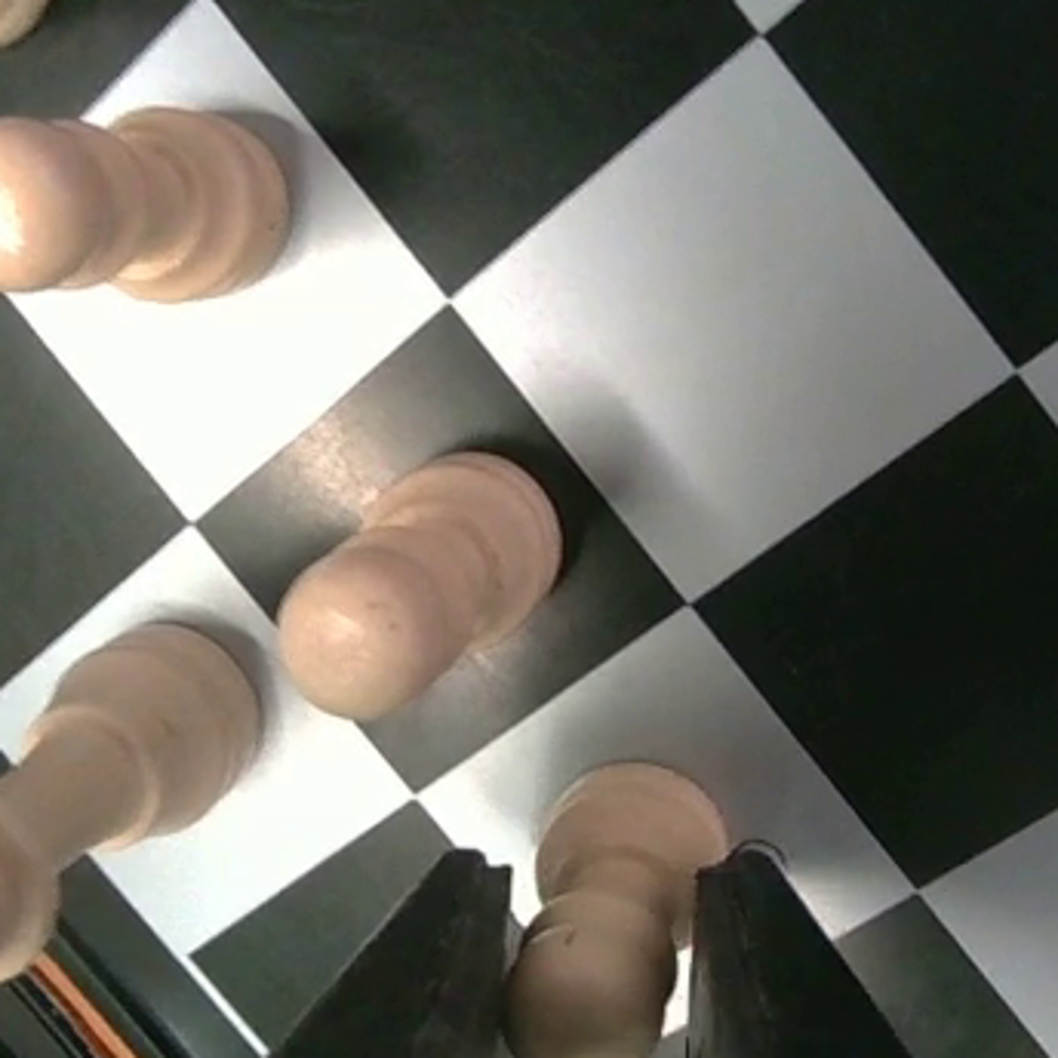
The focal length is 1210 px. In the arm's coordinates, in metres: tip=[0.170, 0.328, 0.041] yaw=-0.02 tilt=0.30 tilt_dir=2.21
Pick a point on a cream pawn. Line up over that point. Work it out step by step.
Cream pawn: at (604, 933)
Going straight down, the gripper lands at: (614, 920)
Gap right in the picture ≈ 0.001 m
Gap up in the picture ≈ 0.005 m
Picture right, in the arm's axes = (cos(yaw), sin(yaw)) = (cos(-0.02), sin(-0.02)) = (1.000, -0.020)
Picture up, in the arm's axes = (-sin(yaw), cos(yaw)) = (0.020, 1.000)
Move = gap right * picture right + gap up * picture up = 0.001 * (1.000, -0.020) + 0.005 * (0.020, 1.000) = (0.001, 0.005) m
New position = tip + move = (0.170, 0.328) + (0.001, 0.005) = (0.171, 0.333) m
Length of the move = sqrt(0.001^2 + 0.005^2) = 0.005 m
Already lined up (within 0.02 m)? 0.005 < 0.02, so yes
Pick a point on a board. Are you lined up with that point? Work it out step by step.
Board: at (908, 342)
Going straight down, the gripper lands at: (614, 920)
Gap right in the picture ≈ 0.020 m
Gap up in the picture ≈ 0.045 m
Picture right, in the arm's axes = (cos(yaw), sin(yaw)) = (cos(-0.02), sin(-0.02)) = (1.000, -0.020)
Picture up, in the arm's axes = (-sin(yaw), cos(yaw)) = (0.020, 1.000)
Move = gap right * picture right + gap up * picture up = 0.020 * (1.000, -0.020) + 0.045 * (0.020, 1.000) = (0.021, 0.045) m
New position = tip + move = (0.170, 0.328) + (0.021, 0.045) = (0.191, 0.373) m
Length of the move = sqrt(0.021^2 + 0.045^2) = 0.050 m
Lined up (within 0.02 m)? 0.050 >= 0.02, so no
